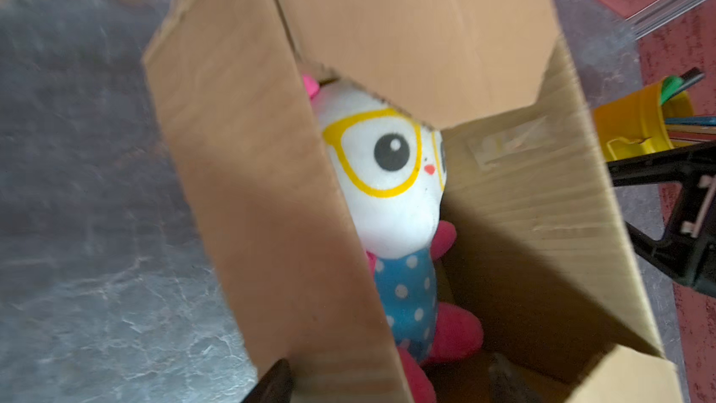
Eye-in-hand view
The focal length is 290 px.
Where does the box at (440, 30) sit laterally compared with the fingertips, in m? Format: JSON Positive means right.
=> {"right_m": 0.018}
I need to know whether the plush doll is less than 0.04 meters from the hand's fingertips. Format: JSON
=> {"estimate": false}
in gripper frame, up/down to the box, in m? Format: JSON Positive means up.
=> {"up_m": 0.094}
